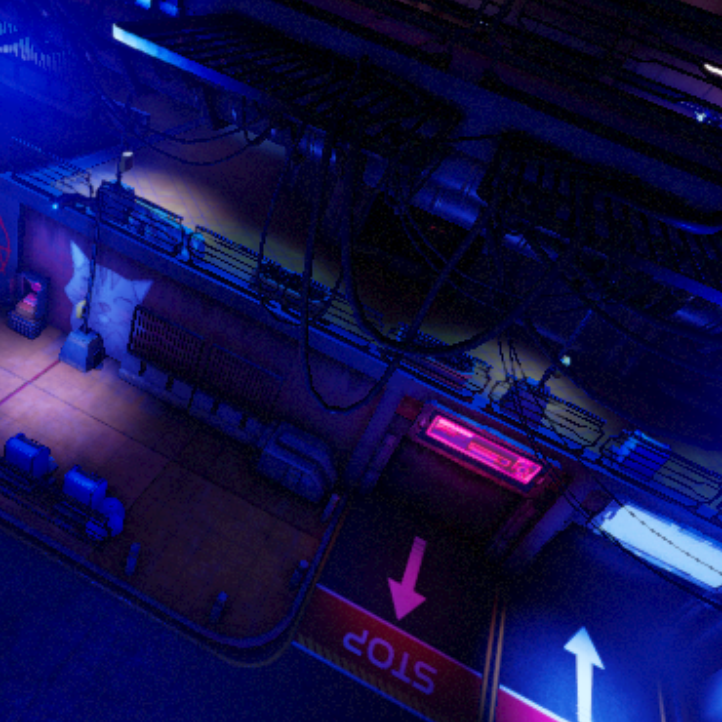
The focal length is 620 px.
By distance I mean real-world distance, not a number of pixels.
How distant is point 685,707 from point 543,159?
17564 millimetres

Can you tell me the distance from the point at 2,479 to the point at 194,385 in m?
5.99

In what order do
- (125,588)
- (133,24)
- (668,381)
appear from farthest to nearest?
(668,381), (125,588), (133,24)

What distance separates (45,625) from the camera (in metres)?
13.1

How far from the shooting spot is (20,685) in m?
12.1

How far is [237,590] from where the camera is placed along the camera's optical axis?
15300mm

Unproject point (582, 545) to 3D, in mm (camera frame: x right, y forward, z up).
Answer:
(6252, 18901, -5283)

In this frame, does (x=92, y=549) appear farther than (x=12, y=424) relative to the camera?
No

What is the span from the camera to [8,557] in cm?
1389

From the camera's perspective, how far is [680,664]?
18865 mm

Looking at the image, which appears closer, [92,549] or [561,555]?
[92,549]

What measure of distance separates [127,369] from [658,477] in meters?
15.6

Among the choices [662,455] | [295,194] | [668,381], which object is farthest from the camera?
[295,194]

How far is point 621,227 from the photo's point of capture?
8.01 m

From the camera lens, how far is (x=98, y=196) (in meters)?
16.8

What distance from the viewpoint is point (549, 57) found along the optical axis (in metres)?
17.0

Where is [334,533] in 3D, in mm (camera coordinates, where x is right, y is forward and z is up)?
(-847, 18020, -4921)

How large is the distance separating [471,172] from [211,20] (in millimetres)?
3633

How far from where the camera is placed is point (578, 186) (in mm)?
6869

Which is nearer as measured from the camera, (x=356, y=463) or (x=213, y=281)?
(x=213, y=281)

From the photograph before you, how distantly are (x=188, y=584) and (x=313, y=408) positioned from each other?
6.00m

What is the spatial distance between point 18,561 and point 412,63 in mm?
13660

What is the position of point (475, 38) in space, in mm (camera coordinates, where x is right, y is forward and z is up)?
(1724, 9817, 5035)
